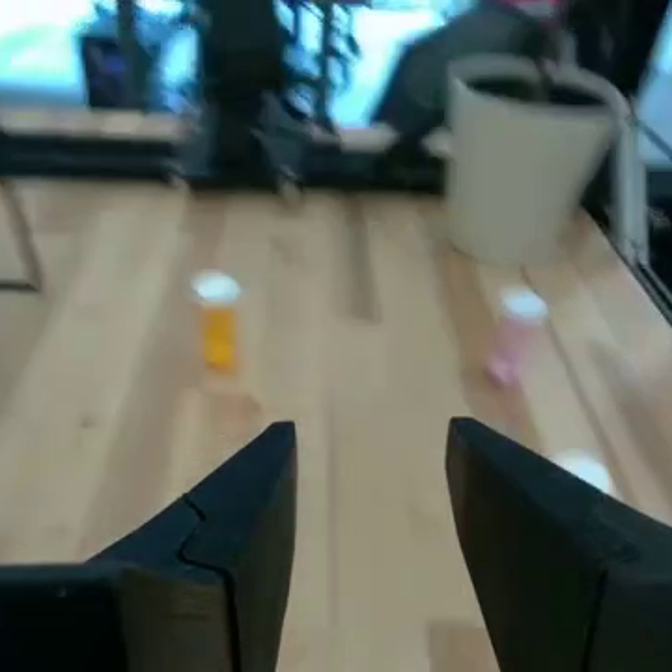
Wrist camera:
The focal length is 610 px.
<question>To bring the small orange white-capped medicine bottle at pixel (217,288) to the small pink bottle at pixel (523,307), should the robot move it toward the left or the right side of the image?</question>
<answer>Right</answer>
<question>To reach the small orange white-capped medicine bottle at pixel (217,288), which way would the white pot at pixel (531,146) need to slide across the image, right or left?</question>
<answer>Left</answer>
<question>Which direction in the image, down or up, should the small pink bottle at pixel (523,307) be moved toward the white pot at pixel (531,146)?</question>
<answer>Up</answer>
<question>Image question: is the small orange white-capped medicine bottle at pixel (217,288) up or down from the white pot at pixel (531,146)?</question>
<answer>Down</answer>
